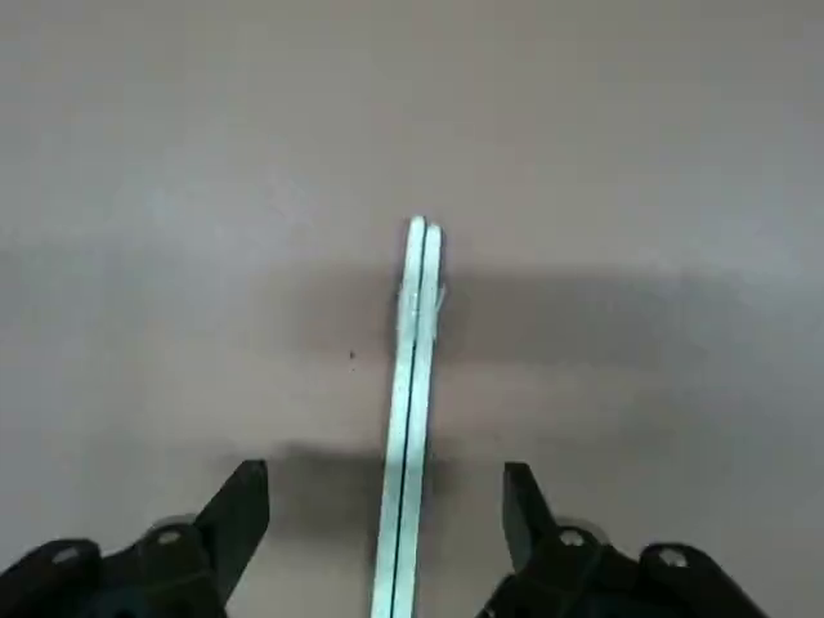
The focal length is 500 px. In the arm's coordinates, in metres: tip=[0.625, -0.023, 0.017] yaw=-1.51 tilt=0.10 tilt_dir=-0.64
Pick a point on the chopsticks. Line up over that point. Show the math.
Chopsticks: at (413, 386)
Spot straight below the gripper: (388, 462)
Error right in the picture ≈ 0.010 m
Error up in the picture ≈ 0.026 m
Picture right, in the arm's axes = (cos(yaw), sin(yaw)) = (cos(-1.51), sin(-1.51)) = (0.061, -0.998)
Picture up, in the arm's axes = (-sin(yaw), cos(yaw)) = (0.998, 0.061)
Move = error right × picture right + error up × picture up = 0.010 × (0.061, -0.998) + 0.026 × (0.998, 0.061) = (0.027, -0.008) m
Target = tip + move = (0.625, -0.023) + (0.027, -0.008) = (0.652, -0.031) m
Distance to move = √(0.027² + (-0.008)²) = 0.028 m
Already lined up (within 0.02 m)? 0.028 ≥ 0.02, so no
